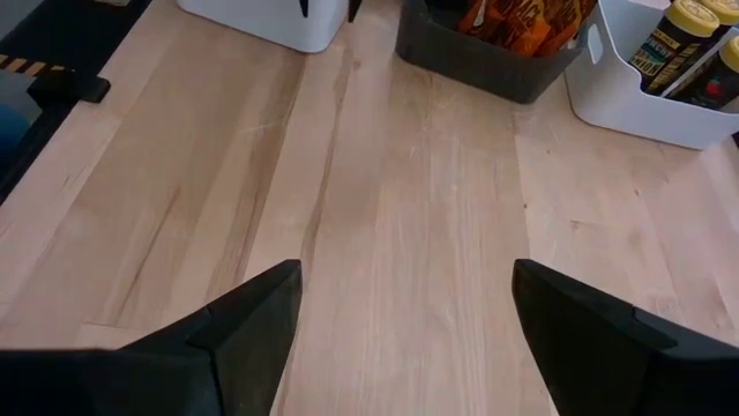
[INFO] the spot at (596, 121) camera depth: 43.0 centimeters
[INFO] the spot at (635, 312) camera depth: 7.3 centimeters
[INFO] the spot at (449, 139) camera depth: 38.6 centimeters
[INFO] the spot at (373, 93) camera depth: 40.1 centimeters
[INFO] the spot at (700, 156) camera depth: 44.3 centimeters
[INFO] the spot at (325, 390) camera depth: 25.0 centimeters
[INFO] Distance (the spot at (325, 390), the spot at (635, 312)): 22.0 centimeters
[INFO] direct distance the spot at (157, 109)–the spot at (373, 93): 20.9 centimeters
